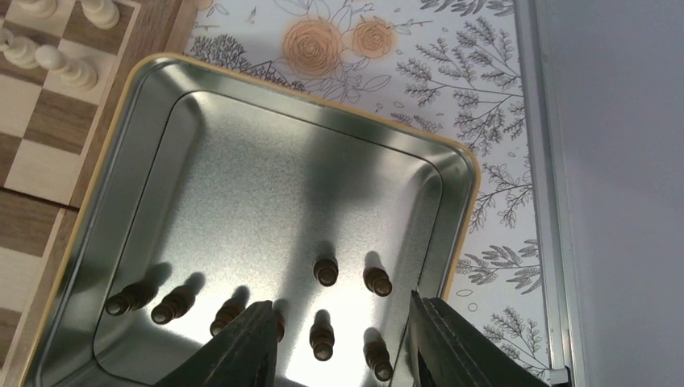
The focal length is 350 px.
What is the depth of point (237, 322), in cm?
7.7
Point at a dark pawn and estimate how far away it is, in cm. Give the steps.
Position in the image: (134, 297)
Endpoints: (105, 311), (152, 287)
Apparent span = sqrt((152 - 105)^2 + (311 - 287)^2) = 53 px
Physical span ≈ 3.1 cm
Distance from the camera = focal length * physical span / apparent span = 350 * 3.1 / 53 = 20.5 cm
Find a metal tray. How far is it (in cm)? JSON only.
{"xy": [257, 177], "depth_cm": 21.8}
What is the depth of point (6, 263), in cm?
18.1
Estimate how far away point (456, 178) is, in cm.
20.3
